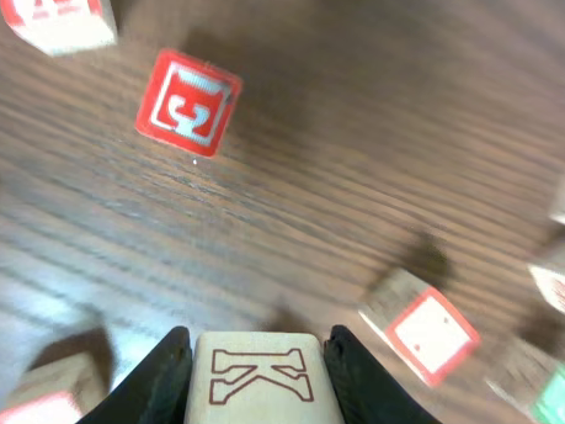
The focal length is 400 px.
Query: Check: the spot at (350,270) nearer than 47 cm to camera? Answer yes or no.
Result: Yes
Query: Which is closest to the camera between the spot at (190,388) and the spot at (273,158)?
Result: spot at (190,388)
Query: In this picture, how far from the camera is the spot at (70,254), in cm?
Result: 16.7
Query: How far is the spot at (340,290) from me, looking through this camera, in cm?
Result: 19.5
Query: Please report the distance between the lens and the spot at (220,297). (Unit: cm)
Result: 18.4
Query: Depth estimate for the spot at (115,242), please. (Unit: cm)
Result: 17.0
